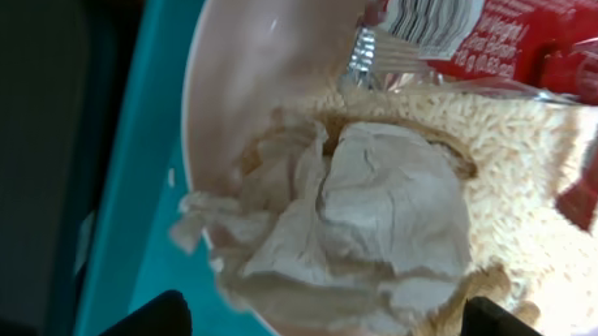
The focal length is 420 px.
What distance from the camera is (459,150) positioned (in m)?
0.12

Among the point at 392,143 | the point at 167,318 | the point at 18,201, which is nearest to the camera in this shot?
the point at 167,318

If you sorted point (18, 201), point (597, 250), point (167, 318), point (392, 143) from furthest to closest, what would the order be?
1. point (18, 201)
2. point (597, 250)
3. point (392, 143)
4. point (167, 318)

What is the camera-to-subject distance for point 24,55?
144 millimetres

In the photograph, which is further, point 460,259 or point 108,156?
point 108,156

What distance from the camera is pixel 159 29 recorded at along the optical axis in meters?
0.12

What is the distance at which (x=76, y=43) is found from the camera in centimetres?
14.0

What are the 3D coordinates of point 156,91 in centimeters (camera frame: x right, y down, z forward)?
(-4.3, -2.3, 13.2)

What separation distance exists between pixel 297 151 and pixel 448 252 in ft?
0.17

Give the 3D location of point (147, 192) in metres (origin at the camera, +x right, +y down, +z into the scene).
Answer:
(-0.052, 0.008, 0.150)

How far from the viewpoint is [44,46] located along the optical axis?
0.14 meters

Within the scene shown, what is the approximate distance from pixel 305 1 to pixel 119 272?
11.6 centimetres

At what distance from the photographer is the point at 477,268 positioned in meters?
0.13

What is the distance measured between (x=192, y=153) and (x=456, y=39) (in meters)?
0.08

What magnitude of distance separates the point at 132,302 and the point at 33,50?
0.323ft

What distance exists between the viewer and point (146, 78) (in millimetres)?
128

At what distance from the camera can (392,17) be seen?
0.275ft

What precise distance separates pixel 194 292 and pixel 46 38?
0.10 metres

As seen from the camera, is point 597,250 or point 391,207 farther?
point 597,250

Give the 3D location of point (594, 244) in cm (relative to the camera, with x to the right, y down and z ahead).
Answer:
(9.9, 2.5, 13.4)

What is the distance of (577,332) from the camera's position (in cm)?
14.4

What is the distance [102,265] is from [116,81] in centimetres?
6.6

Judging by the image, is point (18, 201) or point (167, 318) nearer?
point (167, 318)
